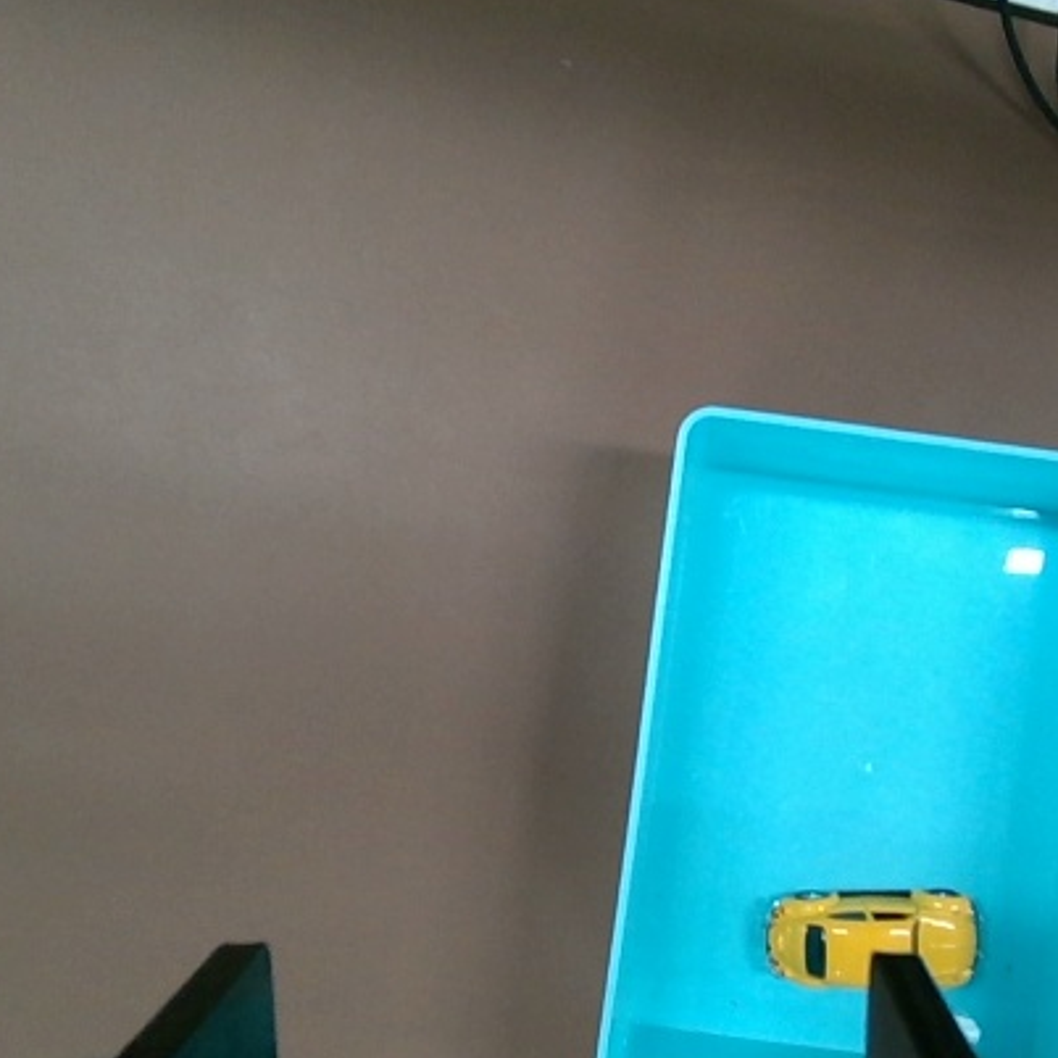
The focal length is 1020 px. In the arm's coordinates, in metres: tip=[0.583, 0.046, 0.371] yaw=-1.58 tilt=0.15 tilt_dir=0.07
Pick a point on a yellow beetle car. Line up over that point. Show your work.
Yellow beetle car: pixel (825, 935)
Where the gripper would land: (628, 737)
Error right in the image ≈ 0.096 m
Error up in the image ≈ -0.096 m
Image right, in the arm's axes = (cos(yaw), sin(yaw)) = (cos(-1.58), sin(-1.58)) = (-0.009, -1.000)
Image up, in the arm's axes = (-sin(yaw), cos(yaw)) = (1.000, -0.009)
Move = error right · image right + error up · image up = 0.096 · (-0.009, -1.000) + (-0.096) · (1.000, -0.009) = (-0.097, -0.095) m
Goal = tip + move = (0.583, 0.046) + (-0.097, -0.095) = (0.486, -0.049) m
Length of the move = √((-0.097)² + (-0.095)²) = 0.136 m
Lined up already (within 0.02 m)? 0.136 ≥ 0.02, so no
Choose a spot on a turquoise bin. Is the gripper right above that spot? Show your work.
Turquoise bin: pixel (930, 677)
Where the gripper would land: (628, 737)
Error right in the image ≈ 0.160 m
Error up in the image ≈ 0.028 m
Image right, in the arm's axes = (cos(yaw), sin(yaw)) = (cos(-1.58), sin(-1.58)) = (-0.009, -1.000)
Image up, in the arm's axes = (-sin(yaw), cos(yaw)) = (1.000, -0.009)
Move = error right · image right + error up · image up = 0.160 · (-0.009, -1.000) + 0.028 · (1.000, -0.009) = (0.027, -0.160) m
Goal = tip + move = (0.583, 0.046) + (0.027, -0.160) = (0.610, -0.114) m
Length of the move = √(0.027² + (-0.160)²) = 0.162 m
Lined up (within 0.02 m)? 0.162 ≥ 0.02, so no
